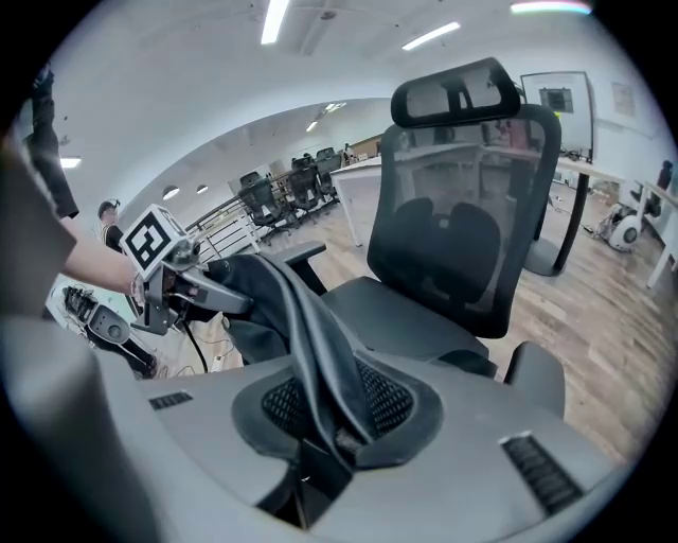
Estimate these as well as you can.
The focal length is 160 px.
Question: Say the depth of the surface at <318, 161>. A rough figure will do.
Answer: 2.3 m or so.

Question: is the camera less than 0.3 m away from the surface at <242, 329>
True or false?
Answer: true

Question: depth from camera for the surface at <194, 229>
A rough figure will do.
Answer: The depth is 2.3 m.

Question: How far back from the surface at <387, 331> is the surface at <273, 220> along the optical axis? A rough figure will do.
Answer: Approximately 2.1 m.

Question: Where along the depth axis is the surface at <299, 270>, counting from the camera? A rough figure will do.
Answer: Around 0.5 m.

